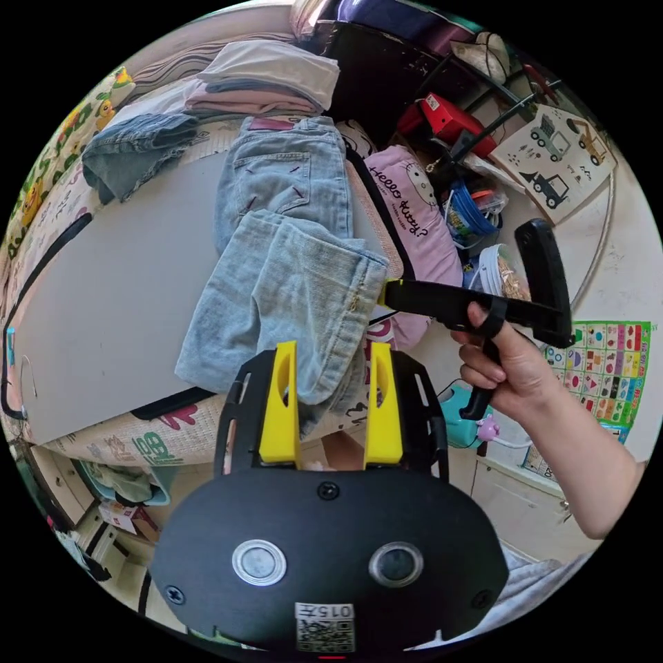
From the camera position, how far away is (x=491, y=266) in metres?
0.678

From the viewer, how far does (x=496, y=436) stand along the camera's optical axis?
774 millimetres

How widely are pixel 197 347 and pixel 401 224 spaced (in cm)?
88.2

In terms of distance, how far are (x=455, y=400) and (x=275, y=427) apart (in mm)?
1291

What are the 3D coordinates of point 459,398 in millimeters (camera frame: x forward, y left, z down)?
(1038, -784, 383)

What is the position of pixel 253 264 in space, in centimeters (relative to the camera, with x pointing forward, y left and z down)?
(26.2, 12.1, -11.0)

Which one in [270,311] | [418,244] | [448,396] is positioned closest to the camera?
[270,311]

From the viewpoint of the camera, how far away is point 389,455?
0.061 metres

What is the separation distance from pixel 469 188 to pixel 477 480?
2461 mm

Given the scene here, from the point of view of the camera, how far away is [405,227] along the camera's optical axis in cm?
76.0

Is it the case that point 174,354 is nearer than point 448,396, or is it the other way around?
point 174,354

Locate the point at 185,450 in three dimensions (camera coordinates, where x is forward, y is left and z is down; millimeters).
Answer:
(271, 292, 220)

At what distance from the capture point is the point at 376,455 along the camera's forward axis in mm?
61

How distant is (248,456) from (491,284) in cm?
102.8

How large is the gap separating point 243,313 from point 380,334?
268mm

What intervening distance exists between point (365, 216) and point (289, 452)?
0.419 m

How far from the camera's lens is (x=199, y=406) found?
0.280m

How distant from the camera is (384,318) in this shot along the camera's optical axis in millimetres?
386

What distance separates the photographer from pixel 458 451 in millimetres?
1236

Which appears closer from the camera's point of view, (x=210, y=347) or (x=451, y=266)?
(x=210, y=347)

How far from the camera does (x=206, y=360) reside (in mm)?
242

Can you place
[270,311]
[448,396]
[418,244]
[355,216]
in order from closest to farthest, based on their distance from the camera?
[270,311], [355,216], [418,244], [448,396]

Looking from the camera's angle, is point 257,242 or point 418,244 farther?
point 418,244
